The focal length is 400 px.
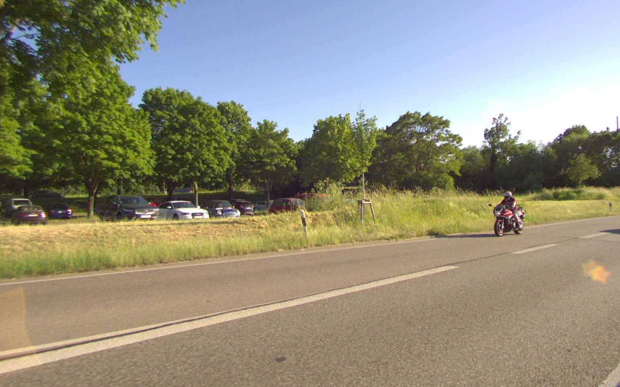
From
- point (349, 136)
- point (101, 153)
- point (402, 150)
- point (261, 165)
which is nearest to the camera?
point (349, 136)

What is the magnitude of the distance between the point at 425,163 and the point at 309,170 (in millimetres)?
30772

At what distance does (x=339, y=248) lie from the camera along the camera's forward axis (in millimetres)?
11384

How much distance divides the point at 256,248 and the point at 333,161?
112 ft

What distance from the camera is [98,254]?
915 cm

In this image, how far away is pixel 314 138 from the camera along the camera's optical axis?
46386mm

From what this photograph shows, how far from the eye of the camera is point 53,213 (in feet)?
107

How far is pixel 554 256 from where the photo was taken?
31.5 ft

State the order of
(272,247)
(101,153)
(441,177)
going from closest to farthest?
(272,247)
(101,153)
(441,177)

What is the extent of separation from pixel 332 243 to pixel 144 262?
5.41 meters

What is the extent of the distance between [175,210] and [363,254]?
1488 cm

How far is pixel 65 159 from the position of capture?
120ft

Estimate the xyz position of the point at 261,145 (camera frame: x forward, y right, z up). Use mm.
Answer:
(43092, -5221, 4969)

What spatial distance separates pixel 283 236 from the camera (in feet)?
38.7

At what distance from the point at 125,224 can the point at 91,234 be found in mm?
2545

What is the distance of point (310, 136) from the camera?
183 ft

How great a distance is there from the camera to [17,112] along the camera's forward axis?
465 inches

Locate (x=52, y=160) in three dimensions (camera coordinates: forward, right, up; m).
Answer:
(29.94, -19.42, 2.37)

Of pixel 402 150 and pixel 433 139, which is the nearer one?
pixel 433 139

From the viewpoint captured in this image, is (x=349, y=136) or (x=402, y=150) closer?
(x=349, y=136)

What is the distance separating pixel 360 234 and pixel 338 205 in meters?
7.71

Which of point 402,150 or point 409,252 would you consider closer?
point 409,252

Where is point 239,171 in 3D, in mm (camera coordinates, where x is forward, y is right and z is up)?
(42412, -7504, 2228)
